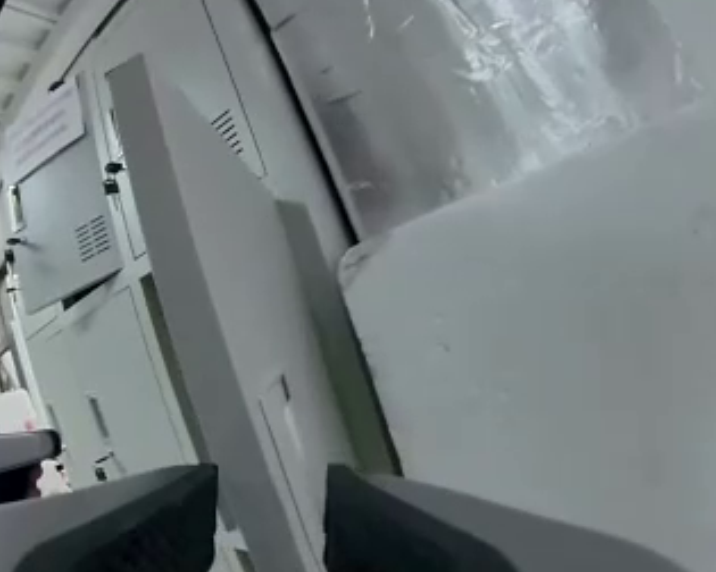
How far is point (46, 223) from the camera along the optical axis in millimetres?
455

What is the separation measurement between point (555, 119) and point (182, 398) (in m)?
0.58

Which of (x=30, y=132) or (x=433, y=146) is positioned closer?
(x=433, y=146)

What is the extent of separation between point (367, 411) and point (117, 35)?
0.71m

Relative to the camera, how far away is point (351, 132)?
40.4 centimetres

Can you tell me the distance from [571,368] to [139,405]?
57.9cm

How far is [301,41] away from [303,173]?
20.4 cm

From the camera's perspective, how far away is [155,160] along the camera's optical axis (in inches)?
4.28

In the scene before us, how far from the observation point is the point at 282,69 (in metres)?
0.43

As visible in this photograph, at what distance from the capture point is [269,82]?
0.38m

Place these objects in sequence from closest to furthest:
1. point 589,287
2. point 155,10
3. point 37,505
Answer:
point 37,505, point 589,287, point 155,10

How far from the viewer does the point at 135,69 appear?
10.9 cm

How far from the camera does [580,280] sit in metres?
0.23

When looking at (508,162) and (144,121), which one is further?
(508,162)

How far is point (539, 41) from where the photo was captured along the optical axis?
32.3 cm

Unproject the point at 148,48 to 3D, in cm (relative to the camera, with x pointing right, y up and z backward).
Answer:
(-29.8, 37.5, -40.2)

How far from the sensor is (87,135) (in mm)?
459

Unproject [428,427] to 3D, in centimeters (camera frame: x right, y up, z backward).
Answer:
(6.1, -11.6, -27.6)

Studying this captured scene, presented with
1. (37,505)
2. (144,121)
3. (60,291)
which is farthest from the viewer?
(60,291)

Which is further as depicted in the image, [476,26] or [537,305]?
[476,26]

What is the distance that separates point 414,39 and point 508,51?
10.5 centimetres

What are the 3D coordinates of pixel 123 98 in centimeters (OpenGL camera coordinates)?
(-9.0, 7.9, -10.8)

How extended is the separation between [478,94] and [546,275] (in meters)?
0.23
